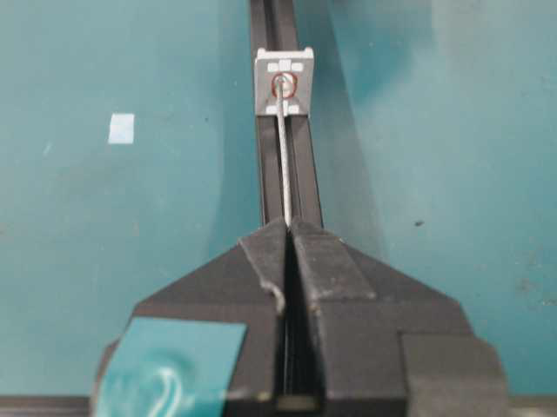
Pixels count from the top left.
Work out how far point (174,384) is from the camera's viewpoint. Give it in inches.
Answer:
2.7 in
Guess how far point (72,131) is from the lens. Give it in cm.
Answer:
25.1 cm
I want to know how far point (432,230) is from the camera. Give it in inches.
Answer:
9.1 in
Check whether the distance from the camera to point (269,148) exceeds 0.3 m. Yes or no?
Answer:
no
